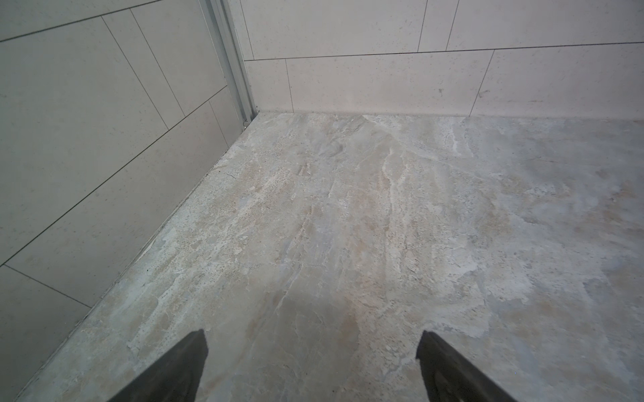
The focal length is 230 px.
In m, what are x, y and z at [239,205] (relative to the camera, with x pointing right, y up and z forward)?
(-0.086, 0.010, 0.270)

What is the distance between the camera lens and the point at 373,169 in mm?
284

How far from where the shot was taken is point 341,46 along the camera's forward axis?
0.357 meters

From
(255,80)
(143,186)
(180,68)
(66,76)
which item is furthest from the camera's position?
(255,80)

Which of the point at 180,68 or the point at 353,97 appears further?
the point at 353,97

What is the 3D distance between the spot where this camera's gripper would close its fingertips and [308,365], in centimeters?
7.9

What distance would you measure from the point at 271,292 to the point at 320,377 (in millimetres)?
72

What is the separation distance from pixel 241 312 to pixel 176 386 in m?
0.119

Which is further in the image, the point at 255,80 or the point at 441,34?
the point at 255,80

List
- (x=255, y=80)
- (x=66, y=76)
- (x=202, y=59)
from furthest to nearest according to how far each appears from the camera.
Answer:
(x=255, y=80) > (x=202, y=59) > (x=66, y=76)

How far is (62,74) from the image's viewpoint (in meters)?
0.216

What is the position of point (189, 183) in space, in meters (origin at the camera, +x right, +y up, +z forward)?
(-0.200, 0.046, 0.369)

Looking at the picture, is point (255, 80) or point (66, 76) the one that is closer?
point (66, 76)

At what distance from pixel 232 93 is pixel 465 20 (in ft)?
1.256

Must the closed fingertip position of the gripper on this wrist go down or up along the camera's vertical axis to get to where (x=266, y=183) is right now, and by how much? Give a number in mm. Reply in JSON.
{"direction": "up", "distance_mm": 88}

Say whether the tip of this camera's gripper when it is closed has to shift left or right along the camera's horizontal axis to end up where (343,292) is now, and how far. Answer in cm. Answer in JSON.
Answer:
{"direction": "right", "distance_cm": 2.8}

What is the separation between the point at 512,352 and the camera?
0.487 ft

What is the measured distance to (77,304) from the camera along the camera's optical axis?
0.801 ft

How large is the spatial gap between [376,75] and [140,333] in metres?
0.435

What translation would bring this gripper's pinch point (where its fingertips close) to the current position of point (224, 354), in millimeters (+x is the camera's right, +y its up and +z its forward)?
(-63, -47, 73)

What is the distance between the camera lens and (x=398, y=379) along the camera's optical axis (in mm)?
146

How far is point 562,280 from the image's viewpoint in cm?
17.4

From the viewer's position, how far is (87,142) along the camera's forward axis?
0.239 m

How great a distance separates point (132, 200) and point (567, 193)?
1.614 feet

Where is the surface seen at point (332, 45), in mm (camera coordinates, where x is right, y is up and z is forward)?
(35, 253, 360)

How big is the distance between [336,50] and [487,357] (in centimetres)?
40.6

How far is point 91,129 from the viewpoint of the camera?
0.241 meters
